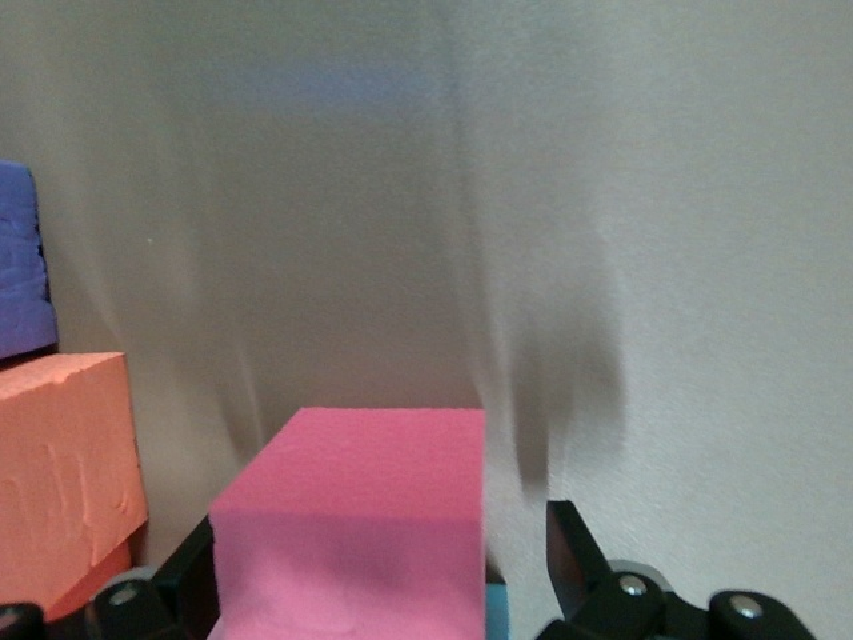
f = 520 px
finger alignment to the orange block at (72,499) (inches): 3.7 left, 0.4 up
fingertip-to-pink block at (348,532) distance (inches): 2.2
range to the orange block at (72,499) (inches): 5.9
